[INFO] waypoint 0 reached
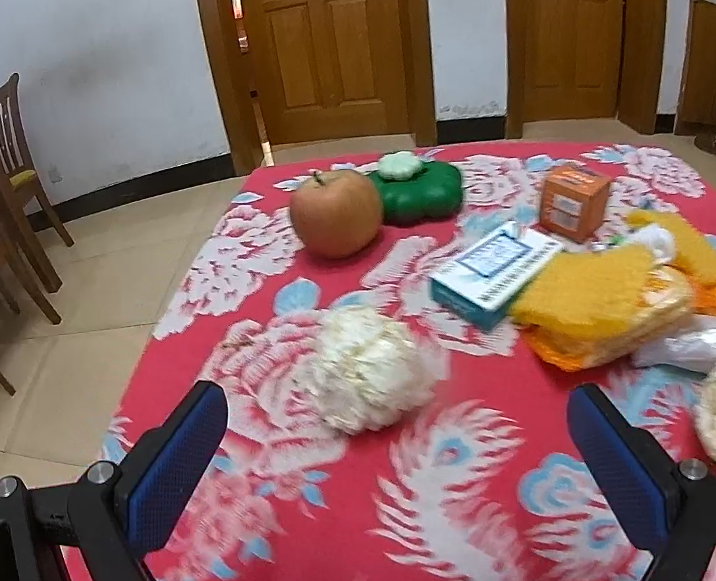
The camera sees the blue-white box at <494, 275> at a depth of 24.3 centimetres.
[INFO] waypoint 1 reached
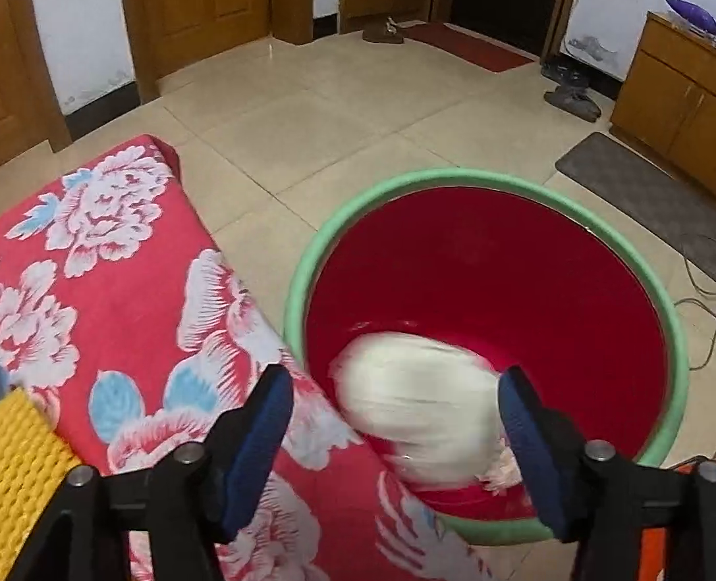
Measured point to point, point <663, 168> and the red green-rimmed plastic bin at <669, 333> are 157.9 centimetres apart.
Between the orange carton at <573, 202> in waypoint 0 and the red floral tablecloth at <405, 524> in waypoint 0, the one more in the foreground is the red floral tablecloth.
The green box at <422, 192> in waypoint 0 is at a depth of 33.1 centimetres.
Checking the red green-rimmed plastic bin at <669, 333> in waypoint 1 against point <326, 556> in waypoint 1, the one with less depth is point <326, 556> in waypoint 1.
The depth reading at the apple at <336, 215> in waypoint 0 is 27.9 centimetres.
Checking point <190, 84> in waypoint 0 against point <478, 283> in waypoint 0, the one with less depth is point <478, 283> in waypoint 0.
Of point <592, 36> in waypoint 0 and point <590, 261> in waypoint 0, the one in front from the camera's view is point <590, 261> in waypoint 0.
